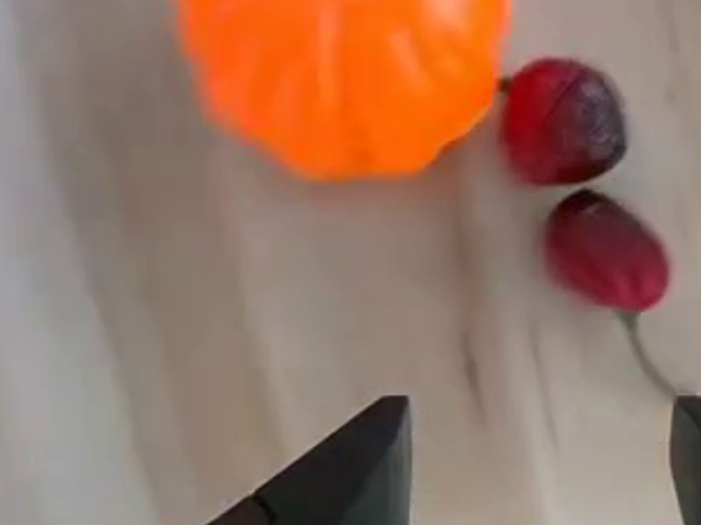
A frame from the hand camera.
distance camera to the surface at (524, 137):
124 mm
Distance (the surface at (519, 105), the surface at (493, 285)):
34 mm
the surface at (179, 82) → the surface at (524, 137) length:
63 mm
